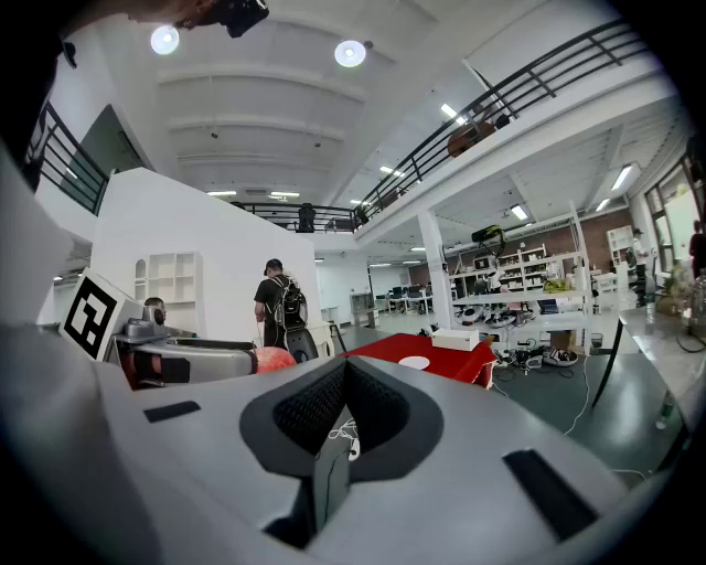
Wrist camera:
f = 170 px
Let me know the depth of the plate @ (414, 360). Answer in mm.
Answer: 791 millimeters
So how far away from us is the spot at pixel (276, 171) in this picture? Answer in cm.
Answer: 545.9 centimeters
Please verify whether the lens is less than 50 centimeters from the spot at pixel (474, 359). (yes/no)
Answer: no
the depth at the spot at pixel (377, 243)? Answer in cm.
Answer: 527.2 centimeters
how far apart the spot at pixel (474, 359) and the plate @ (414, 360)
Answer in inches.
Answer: 12.2 inches
